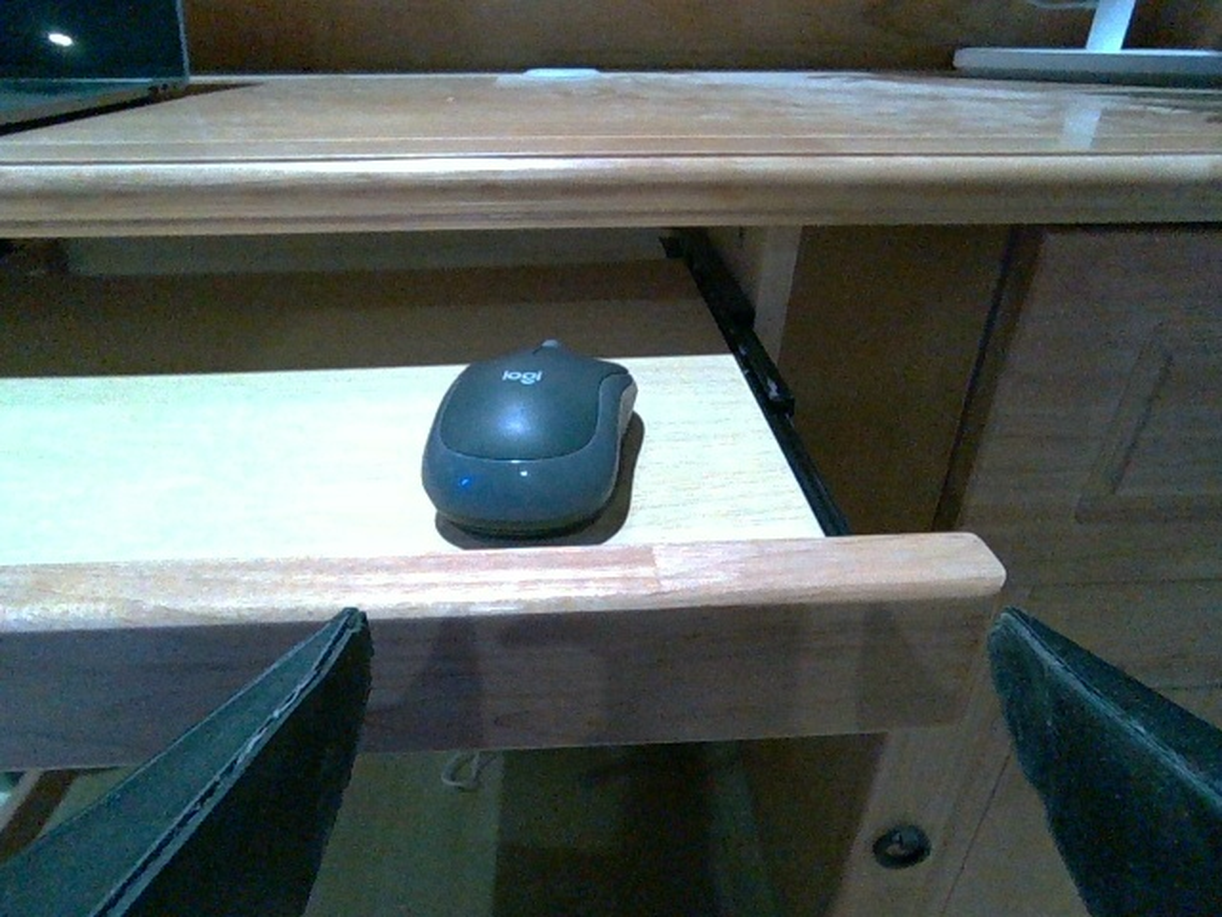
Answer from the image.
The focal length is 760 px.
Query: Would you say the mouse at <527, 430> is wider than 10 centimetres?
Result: Nope.
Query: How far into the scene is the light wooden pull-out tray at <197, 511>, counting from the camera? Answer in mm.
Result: Around 234 millimetres.
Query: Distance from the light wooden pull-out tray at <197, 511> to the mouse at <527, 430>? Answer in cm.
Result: Around 10.8 centimetres.
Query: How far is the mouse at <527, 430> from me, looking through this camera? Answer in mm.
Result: Around 220 millimetres.
